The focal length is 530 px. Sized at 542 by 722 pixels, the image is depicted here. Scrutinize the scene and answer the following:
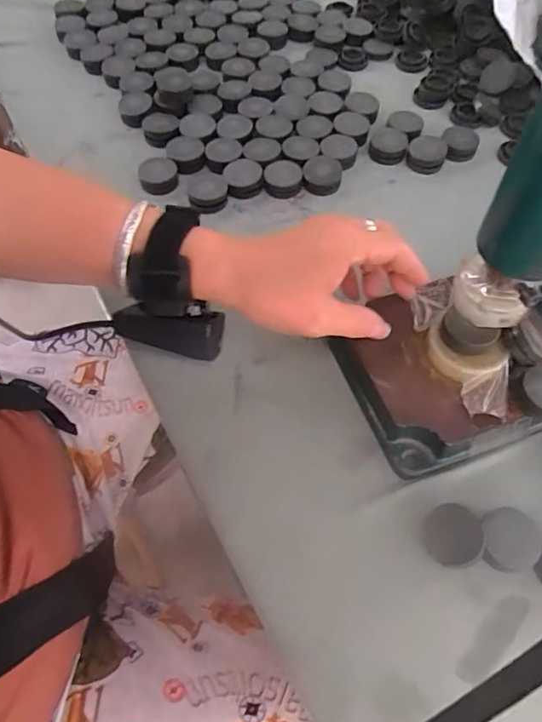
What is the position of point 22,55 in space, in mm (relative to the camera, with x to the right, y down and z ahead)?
(-268, -329, 566)

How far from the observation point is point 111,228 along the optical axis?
305mm

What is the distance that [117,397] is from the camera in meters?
0.447

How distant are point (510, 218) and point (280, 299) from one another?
0.125m

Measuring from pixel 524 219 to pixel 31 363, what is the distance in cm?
37.9

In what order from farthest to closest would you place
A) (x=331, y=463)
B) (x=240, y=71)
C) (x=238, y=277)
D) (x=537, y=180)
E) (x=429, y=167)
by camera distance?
(x=240, y=71), (x=429, y=167), (x=331, y=463), (x=238, y=277), (x=537, y=180)

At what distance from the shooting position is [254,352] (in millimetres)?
373

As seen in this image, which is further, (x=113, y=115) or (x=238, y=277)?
(x=113, y=115)

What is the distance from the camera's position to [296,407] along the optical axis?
35.8 cm

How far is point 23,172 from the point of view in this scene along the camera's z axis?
0.988 ft

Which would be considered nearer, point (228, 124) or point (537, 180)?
point (537, 180)

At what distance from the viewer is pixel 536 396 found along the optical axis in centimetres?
31.0

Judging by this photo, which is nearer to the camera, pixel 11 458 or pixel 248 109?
pixel 11 458

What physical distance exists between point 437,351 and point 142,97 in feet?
1.245

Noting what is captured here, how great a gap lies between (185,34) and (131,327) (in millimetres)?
389

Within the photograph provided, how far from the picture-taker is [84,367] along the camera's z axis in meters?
0.446

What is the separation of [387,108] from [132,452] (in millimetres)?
412

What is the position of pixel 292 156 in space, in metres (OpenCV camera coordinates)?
(0.019, -0.181, 0.465)

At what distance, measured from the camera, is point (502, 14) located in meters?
0.537

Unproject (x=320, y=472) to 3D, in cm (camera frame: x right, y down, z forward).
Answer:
(3.1, 7.1, 33.4)

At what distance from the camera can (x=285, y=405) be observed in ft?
1.177

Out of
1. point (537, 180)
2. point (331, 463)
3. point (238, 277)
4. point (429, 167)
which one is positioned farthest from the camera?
point (429, 167)

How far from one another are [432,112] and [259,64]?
0.183m
